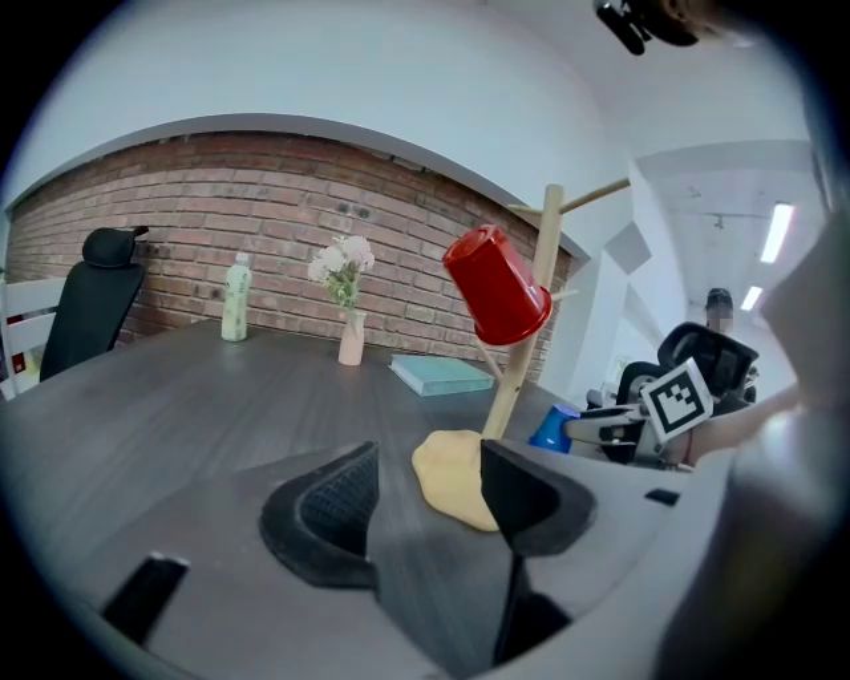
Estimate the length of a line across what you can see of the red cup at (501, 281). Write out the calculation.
True size: about 5.2 cm
Edges: (468, 307), (524, 264)
Size in the image = sqrt((524 - 468)^2 + (307 - 264)^2) = 71 px
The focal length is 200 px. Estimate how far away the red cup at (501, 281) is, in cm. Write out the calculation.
Depth = focal length * true size / size in the image = 200 * 5.2 / 71 = 14.6 cm
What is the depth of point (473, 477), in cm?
19.8
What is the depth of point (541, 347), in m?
1.002
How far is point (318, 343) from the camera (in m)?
0.571
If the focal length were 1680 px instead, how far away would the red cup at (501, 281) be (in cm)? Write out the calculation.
Depth = focal length * true size / size in the image = 1680 * 5.2 / 71 = 123.0 cm
